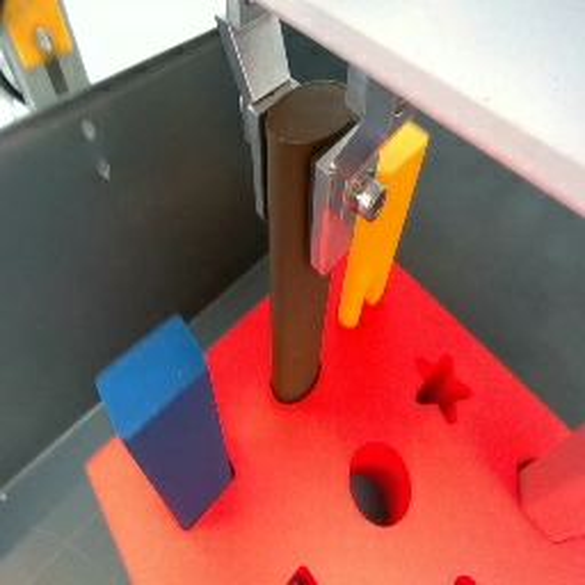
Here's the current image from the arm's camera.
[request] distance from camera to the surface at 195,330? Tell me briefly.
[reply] 11.8 inches or so.
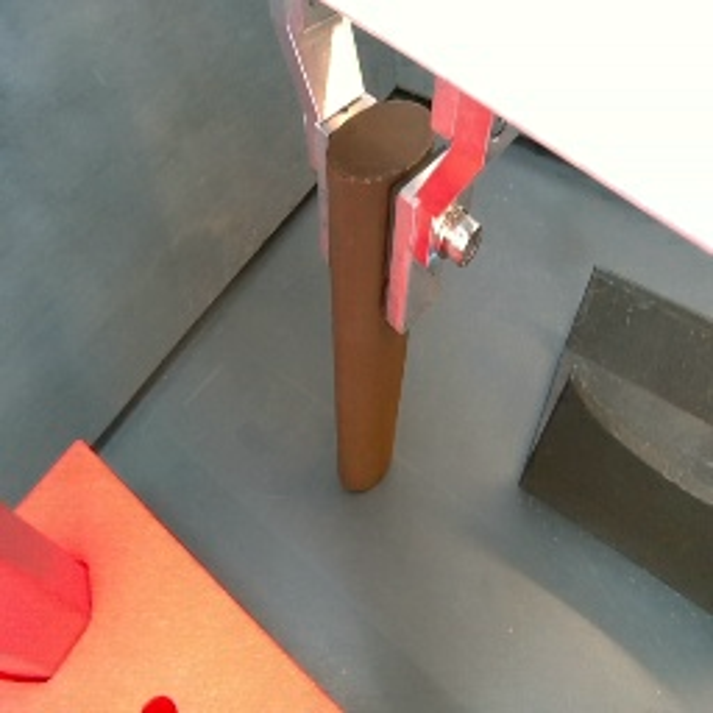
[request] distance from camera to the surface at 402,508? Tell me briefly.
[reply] 9.1 inches or so.
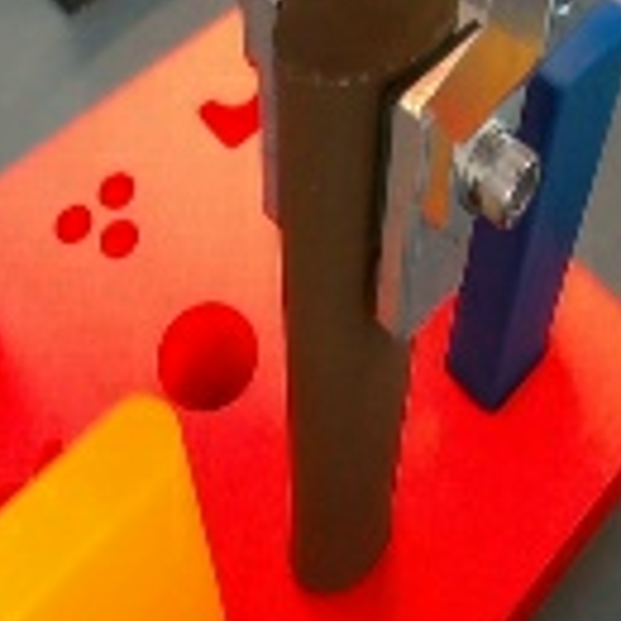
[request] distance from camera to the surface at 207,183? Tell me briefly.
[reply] 12.0 inches or so.
